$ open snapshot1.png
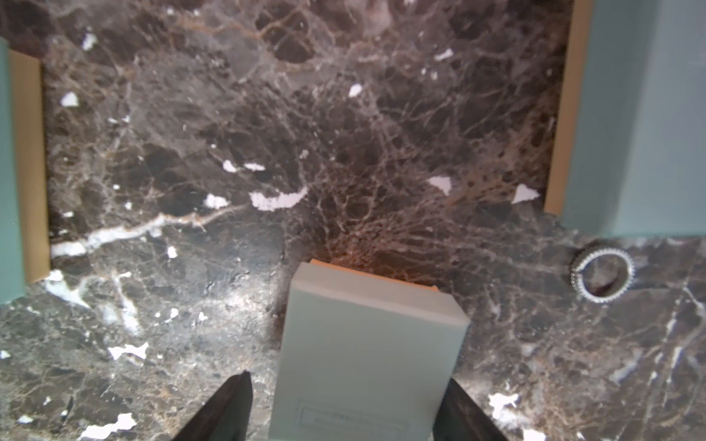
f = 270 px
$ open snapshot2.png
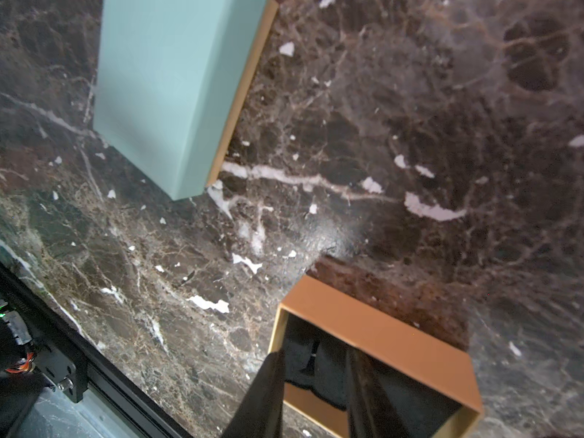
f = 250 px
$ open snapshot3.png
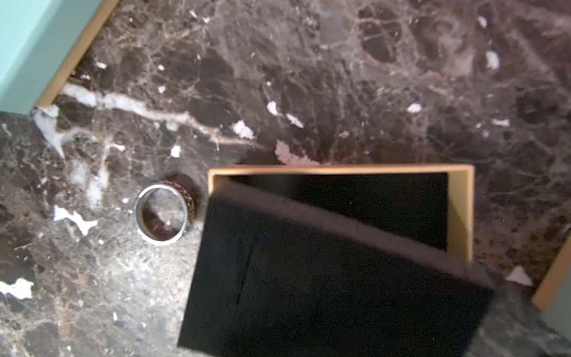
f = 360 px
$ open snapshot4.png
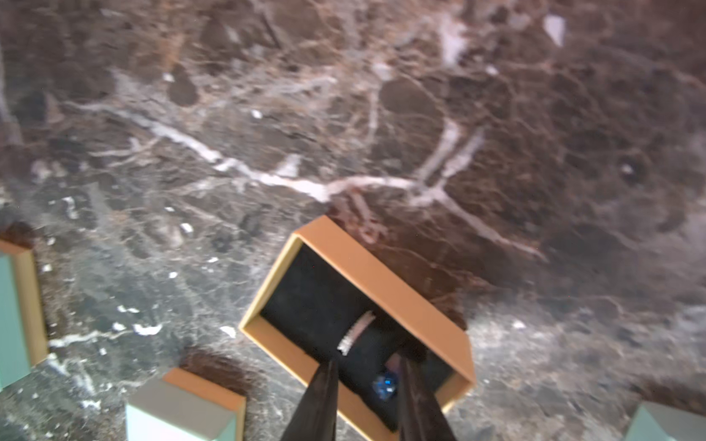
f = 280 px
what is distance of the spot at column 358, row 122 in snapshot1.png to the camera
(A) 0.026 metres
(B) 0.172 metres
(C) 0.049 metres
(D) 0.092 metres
D
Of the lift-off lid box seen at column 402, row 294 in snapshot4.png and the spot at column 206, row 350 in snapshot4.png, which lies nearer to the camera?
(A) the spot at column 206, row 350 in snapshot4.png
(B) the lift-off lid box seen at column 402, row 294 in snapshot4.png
B
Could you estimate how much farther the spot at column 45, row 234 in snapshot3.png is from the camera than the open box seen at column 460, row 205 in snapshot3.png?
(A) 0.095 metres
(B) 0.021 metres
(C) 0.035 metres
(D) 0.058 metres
C
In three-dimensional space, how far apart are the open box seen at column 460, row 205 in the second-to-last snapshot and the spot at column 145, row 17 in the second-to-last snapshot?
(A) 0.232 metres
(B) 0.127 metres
B
